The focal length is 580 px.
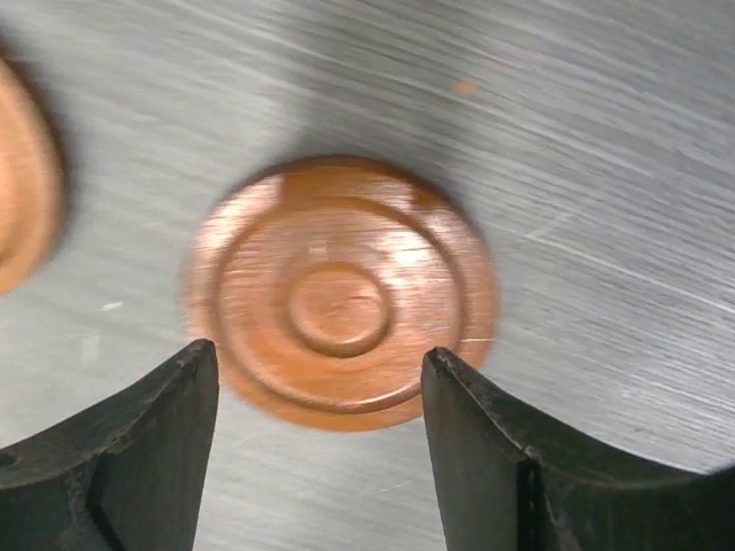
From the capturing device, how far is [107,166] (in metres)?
0.190

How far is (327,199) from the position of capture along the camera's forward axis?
0.186 meters

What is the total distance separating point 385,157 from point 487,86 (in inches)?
1.45

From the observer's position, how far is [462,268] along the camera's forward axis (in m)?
0.200

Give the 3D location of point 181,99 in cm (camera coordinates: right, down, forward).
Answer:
(-5.8, -5.5, 17.8)

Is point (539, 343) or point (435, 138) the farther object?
point (539, 343)

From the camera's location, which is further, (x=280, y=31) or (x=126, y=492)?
(x=280, y=31)

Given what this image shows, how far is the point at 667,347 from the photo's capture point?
219mm

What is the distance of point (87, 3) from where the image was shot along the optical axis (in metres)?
0.165

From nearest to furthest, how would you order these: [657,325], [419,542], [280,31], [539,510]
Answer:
[539,510], [280,31], [657,325], [419,542]

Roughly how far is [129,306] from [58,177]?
5.5cm

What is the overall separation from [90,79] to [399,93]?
0.096m

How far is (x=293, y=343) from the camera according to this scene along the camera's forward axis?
21.2 cm

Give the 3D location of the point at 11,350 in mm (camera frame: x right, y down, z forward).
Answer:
(-148, 31, 230)

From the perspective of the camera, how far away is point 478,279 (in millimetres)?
202

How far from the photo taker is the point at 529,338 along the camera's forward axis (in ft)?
0.719

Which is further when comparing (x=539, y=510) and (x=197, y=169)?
(x=197, y=169)

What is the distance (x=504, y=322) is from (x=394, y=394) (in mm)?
50

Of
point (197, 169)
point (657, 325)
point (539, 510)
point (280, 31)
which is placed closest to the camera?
point (539, 510)

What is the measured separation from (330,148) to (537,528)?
0.459ft

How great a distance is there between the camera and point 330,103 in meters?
0.178

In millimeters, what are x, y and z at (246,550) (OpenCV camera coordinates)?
(-62, 141, 290)

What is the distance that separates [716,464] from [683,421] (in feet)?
0.097
